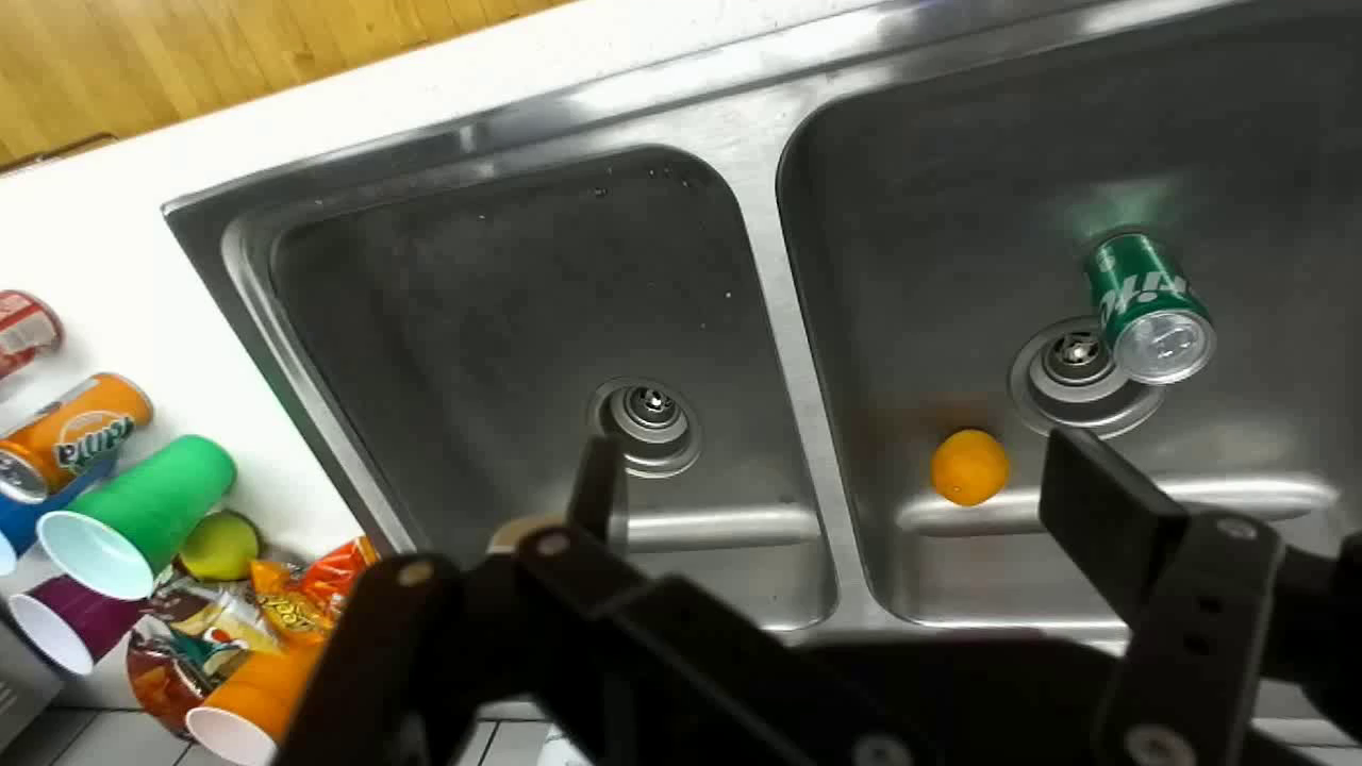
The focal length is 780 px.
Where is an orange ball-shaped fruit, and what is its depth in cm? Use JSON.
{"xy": [968, 467], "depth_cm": 61.3}
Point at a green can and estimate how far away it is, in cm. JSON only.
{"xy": [1134, 278], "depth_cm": 48.2}
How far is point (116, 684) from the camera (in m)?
1.00
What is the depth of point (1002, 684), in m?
0.09
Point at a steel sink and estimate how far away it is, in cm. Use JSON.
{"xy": [793, 350], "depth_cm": 49.7}
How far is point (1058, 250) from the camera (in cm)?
53.5
